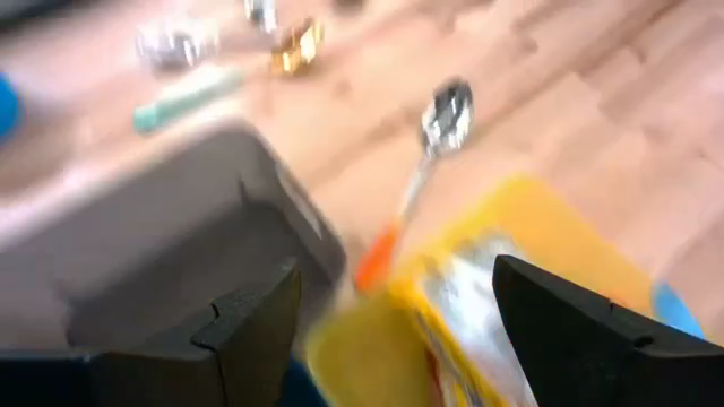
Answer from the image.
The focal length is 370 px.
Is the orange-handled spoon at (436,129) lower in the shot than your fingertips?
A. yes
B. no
B. no
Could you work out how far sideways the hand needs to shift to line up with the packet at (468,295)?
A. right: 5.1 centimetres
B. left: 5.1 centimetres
A. right: 5.1 centimetres
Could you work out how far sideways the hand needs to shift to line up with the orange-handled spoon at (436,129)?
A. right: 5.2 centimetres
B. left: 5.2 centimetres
A. right: 5.2 centimetres
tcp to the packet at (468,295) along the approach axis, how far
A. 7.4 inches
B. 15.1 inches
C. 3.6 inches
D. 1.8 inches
C. 3.6 inches
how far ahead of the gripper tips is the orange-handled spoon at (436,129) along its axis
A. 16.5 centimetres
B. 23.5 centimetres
B. 23.5 centimetres
